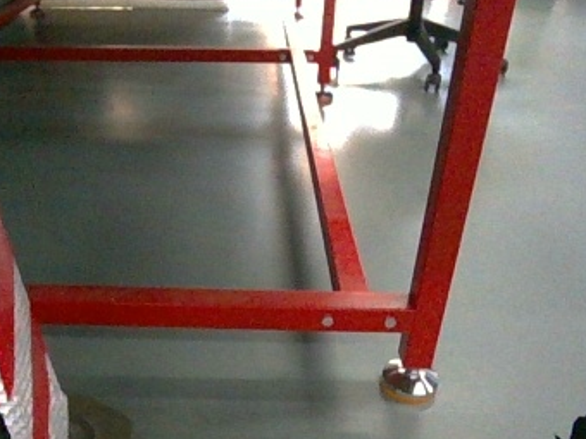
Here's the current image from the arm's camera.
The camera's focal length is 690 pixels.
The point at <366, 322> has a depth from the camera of 91.4 cm.
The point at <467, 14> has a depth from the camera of 74.3 cm.
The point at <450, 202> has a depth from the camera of 83.2 cm.
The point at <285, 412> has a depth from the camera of 93.1 cm.
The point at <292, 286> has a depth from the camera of 121.4 cm.
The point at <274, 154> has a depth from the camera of 180.1 cm.
